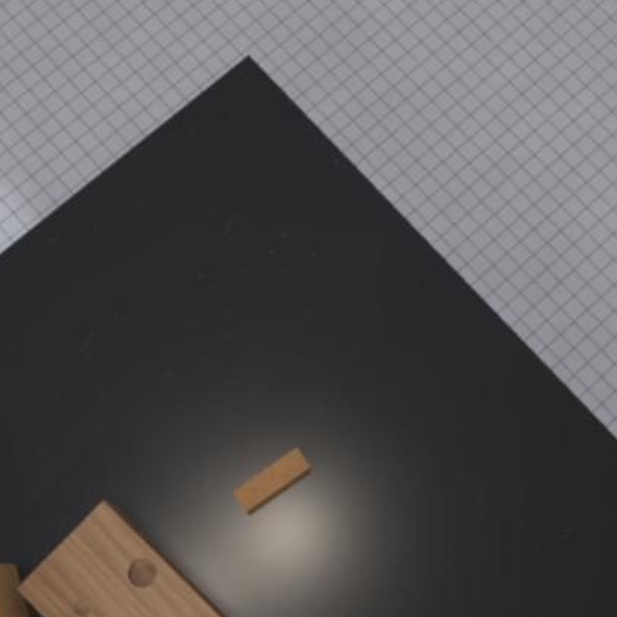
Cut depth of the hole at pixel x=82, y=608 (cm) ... 0.4 cm
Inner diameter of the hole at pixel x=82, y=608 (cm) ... 1.3 cm
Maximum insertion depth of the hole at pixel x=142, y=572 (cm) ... 1.4 cm
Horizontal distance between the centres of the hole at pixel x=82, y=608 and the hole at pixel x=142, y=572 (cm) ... 5.6 cm
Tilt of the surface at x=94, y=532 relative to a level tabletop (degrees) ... 0 deg
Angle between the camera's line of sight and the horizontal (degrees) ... 76 deg
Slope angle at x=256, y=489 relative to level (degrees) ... 0 deg
